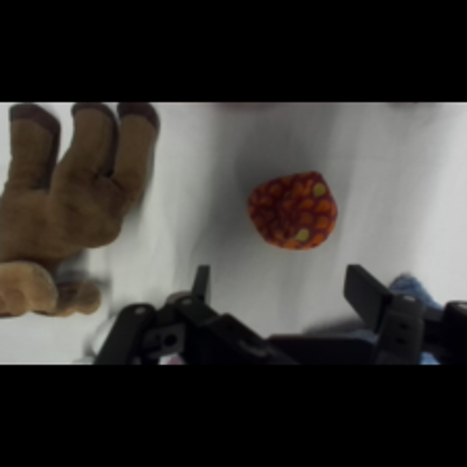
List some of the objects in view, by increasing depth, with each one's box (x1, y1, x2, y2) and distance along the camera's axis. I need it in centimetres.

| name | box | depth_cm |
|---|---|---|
| brown plush toy | [0, 102, 158, 317] | 18.1 |
| orange patterned bean bag | [248, 173, 338, 250] | 20.4 |
| blue fabric | [390, 275, 442, 311] | 26.4 |

